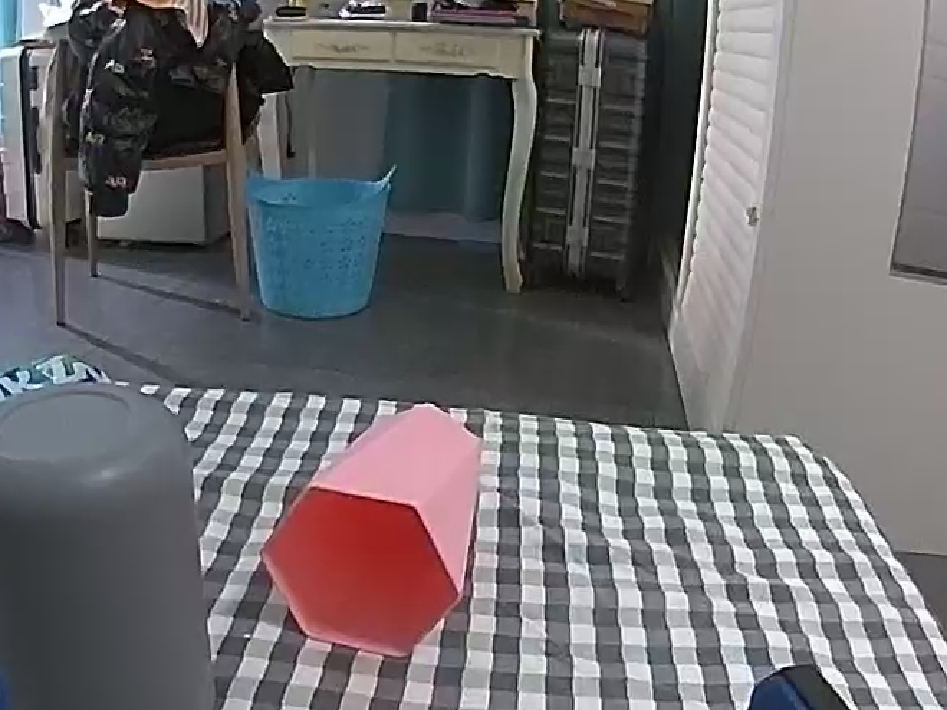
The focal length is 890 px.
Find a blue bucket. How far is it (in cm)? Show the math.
Position in the image: (313, 230)
Opposite edges: (319, 178), (319, 316)
Size in pixels = 316 - 178 = 138 px
Actual size ≈ 33.3 cm
Distance from the camera = focal length × actual size / size in pixels = 890 × 33.3 / 138 = 214.8 cm
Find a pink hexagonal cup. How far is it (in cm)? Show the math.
Position in the image: (370, 561)
Opposite edges: (321, 471), (459, 598)
Size in pixels = √((459 - 321)² + (598 - 471)²) = 188 px
Actual size ≈ 6.1 cm
Distance from the camera = focal length × actual size / size in pixels = 890 × 6.1 / 188 = 28.9 cm
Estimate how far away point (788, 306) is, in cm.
113.5
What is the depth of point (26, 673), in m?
0.233
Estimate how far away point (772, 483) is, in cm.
41.7
